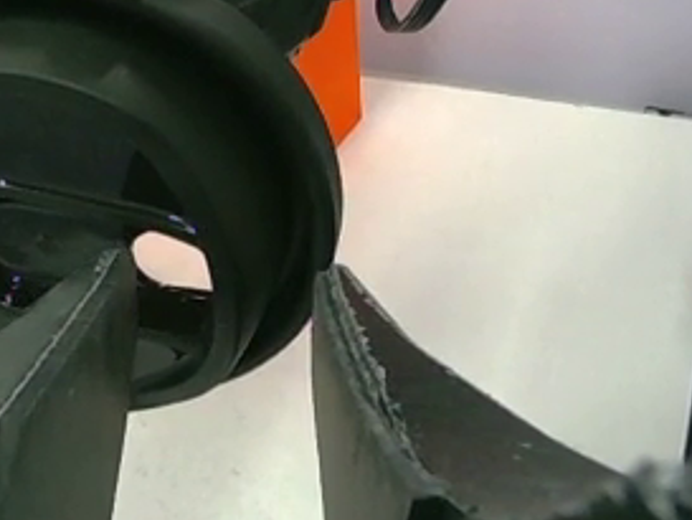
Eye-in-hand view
**I want the one farther from the camera, point <482, 478> or point <366, 308>.**
point <366, 308>

**I want the one farther from the camera, point <87, 270> or point <44, 244>.**
point <44, 244>

**I want the one farther from the camera, point <87, 305> or point <353, 239>.**
point <353, 239>

